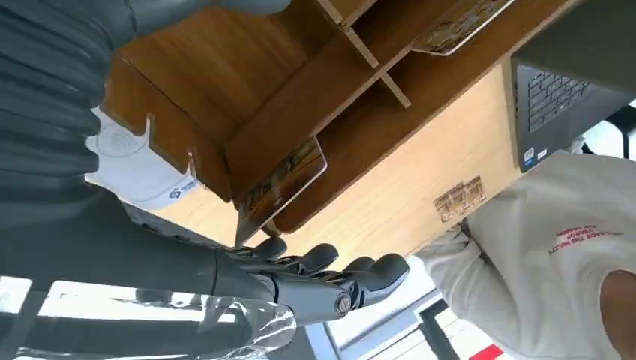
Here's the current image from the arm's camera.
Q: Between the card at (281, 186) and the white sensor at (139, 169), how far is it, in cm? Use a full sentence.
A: The white sensor at (139, 169) and the card at (281, 186) are 14.9 centimeters apart.
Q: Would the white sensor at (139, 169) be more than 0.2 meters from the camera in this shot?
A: yes
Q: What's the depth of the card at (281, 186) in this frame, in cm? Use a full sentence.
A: The distance from the camera to the card at (281, 186) is 15.2 centimeters.
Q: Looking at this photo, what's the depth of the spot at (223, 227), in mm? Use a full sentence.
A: The z-distance from the camera to the spot at (223, 227) is 364 millimeters.
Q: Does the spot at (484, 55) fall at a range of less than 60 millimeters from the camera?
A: no
